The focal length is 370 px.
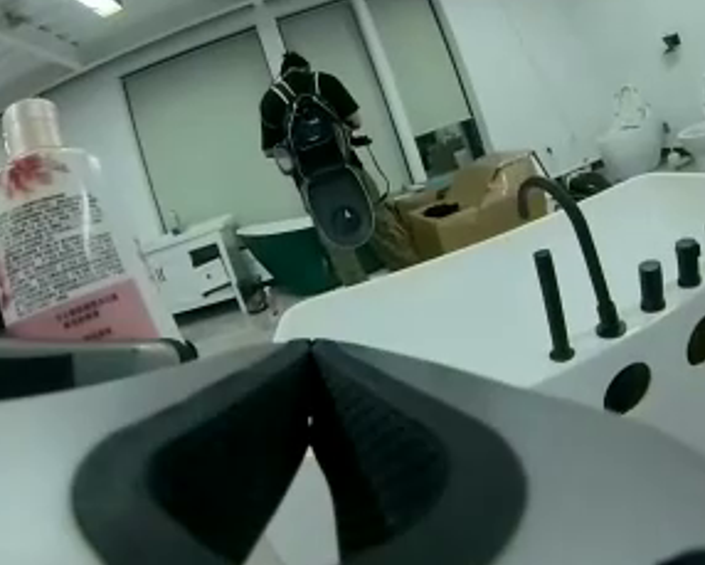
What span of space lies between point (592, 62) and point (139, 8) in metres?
4.893

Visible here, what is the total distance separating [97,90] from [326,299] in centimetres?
370.6

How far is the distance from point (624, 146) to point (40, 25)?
544.9 cm

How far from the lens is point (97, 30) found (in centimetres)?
250.1

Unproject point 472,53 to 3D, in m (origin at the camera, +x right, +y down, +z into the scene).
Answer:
(1.318, -2.288, 3.309)

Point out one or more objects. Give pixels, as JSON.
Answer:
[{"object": "bottle", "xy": [62, 233]}]

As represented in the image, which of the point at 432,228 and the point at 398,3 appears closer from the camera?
the point at 432,228

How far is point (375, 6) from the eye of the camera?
3218mm

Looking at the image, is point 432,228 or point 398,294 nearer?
point 398,294

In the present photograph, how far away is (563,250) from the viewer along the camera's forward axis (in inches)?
43.82

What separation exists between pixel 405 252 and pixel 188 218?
2402 mm

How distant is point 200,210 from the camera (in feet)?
11.824

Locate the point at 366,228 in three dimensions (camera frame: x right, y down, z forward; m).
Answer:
(0.076, -0.290, 2.038)

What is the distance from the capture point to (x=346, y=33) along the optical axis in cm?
325.3

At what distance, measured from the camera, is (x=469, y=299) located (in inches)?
41.46

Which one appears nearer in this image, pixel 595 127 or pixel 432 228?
pixel 432 228

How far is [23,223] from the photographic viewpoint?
12.2cm

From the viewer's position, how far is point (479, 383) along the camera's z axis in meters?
0.099
